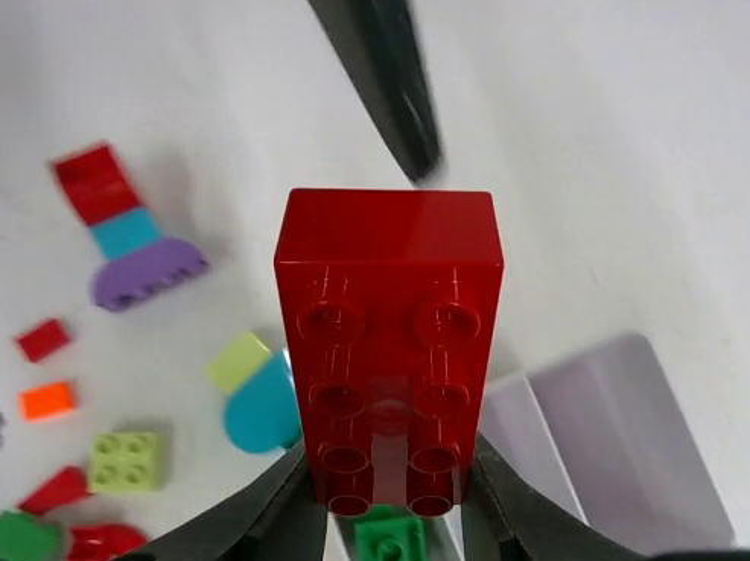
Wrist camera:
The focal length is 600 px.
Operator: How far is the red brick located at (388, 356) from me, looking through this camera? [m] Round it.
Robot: I'd estimate 0.09 m.
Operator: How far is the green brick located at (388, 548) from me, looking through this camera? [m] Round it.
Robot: I'd estimate 0.29 m.
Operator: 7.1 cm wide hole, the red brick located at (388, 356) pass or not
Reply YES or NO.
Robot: YES
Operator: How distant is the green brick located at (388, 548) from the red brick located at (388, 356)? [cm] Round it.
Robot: I get 22 cm.
